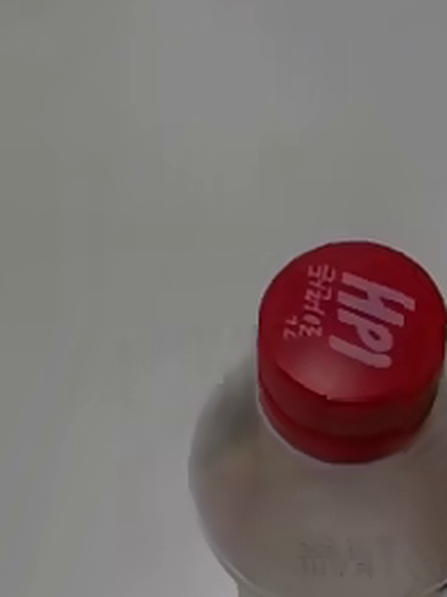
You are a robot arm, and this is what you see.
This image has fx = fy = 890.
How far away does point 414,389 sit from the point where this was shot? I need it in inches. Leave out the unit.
5.4
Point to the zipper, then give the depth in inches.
Not in this picture
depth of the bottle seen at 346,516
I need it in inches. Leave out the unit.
6.4
